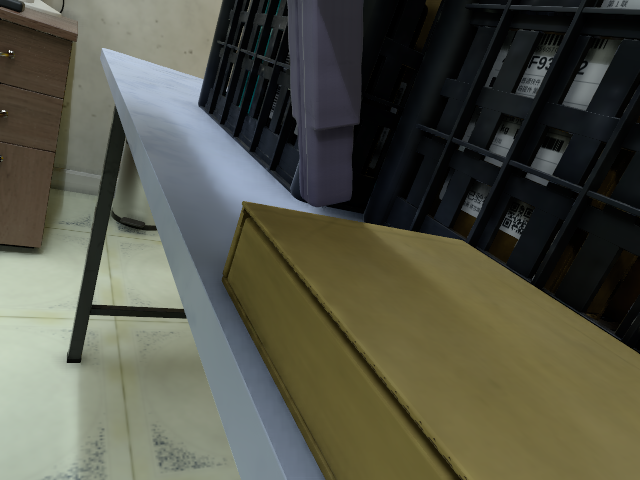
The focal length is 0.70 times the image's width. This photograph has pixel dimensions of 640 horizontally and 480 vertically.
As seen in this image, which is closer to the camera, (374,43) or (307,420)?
(307,420)

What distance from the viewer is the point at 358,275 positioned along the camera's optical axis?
14.6 centimetres

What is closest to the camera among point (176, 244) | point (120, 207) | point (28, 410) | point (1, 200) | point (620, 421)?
point (620, 421)

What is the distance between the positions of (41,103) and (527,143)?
148.4 cm

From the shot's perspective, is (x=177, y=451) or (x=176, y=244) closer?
(x=176, y=244)

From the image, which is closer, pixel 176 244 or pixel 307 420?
pixel 307 420

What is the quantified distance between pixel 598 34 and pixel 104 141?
2.21 meters

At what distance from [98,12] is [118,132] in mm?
1249

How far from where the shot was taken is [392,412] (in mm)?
94

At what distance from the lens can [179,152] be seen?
1.172 ft

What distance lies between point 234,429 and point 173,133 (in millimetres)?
334

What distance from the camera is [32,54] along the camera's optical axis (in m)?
1.28

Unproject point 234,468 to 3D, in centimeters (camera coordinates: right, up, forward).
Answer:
(-19.1, -51.1, 101.8)

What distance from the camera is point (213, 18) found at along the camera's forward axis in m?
2.06

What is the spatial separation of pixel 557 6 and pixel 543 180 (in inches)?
3.51

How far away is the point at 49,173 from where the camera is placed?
4.707ft

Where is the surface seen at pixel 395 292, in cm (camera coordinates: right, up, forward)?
(2.4, -1.6, 14.3)

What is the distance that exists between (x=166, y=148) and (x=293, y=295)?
0.26m

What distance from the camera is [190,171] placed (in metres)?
0.32

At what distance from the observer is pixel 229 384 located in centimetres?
14.4

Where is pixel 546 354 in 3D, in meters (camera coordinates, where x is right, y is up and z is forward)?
(0.069, -0.035, 0.138)

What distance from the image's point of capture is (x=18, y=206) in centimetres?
143.8

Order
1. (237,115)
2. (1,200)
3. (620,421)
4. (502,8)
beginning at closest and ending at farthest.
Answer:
(620,421) → (502,8) → (237,115) → (1,200)
